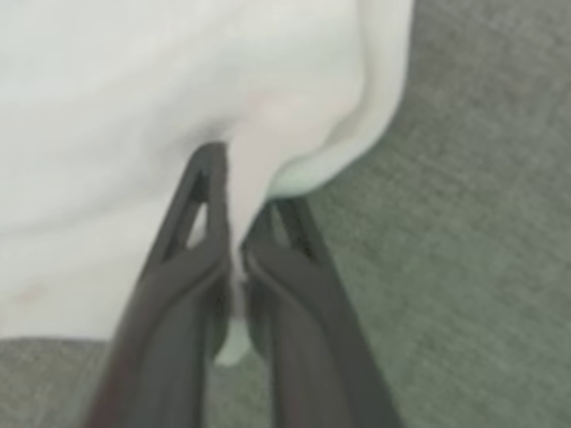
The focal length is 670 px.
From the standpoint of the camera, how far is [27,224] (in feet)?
0.362

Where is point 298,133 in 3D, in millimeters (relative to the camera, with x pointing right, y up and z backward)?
(2, 13, -105)

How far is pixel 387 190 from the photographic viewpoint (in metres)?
0.113

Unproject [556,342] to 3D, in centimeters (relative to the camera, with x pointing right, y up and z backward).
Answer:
(4.6, -2.1, -11.8)

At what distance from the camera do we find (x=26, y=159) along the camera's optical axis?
0.108 meters

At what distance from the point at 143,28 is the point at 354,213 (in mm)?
47

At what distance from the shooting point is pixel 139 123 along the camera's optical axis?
106 millimetres

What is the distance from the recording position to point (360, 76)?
0.105 m

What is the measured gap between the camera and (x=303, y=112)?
0.105 metres

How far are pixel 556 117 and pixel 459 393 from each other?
1.96 inches

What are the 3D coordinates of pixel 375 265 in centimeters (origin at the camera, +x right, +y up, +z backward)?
(1.5, -0.8, -11.4)

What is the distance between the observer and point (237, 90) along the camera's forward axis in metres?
0.105

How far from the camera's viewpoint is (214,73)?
104 millimetres

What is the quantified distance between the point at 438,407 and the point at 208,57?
2.78 inches

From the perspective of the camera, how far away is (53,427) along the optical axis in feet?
0.378

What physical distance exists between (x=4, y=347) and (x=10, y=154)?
34mm
